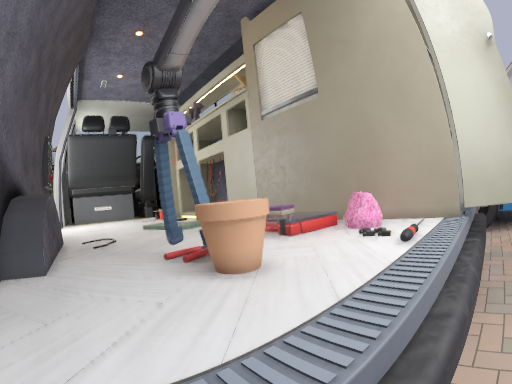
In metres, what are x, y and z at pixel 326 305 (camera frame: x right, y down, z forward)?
(0.083, 0.133, 0.276)

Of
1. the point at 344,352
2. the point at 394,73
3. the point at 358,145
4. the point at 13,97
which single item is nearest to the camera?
the point at 344,352

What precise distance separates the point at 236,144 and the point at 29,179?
3.934 feet

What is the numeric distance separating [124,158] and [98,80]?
0.90 meters

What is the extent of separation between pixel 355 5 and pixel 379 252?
103.8 centimetres

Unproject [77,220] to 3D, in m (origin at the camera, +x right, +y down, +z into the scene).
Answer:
(-1.933, 0.309, 2.328)

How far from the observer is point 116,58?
1.74 metres

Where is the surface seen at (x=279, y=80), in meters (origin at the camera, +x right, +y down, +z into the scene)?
(0.127, -0.603, 1.307)

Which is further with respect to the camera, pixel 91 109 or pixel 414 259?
pixel 91 109

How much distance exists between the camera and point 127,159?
2.59m

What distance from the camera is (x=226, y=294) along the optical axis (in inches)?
13.73

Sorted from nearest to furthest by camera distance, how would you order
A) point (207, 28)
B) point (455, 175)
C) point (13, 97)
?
point (13, 97) < point (455, 175) < point (207, 28)

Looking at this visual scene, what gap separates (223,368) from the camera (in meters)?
0.18

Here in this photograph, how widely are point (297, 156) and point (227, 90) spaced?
150.9 cm

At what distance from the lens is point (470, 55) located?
22.97 inches

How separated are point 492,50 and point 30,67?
1599 millimetres

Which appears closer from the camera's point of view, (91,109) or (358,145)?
(358,145)

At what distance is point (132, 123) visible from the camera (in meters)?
3.30

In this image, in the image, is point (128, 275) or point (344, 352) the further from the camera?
point (128, 275)

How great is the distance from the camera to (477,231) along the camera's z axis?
0.68 meters

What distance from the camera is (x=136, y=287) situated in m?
0.39

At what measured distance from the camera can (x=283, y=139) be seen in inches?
51.06

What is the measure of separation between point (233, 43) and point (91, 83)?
1.45m
